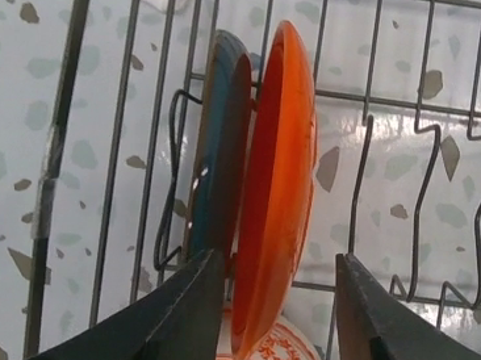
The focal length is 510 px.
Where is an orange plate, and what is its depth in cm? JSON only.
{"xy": [281, 155], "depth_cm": 17.0}
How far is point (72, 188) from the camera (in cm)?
31.1
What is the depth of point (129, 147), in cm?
31.0
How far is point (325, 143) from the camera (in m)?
0.31
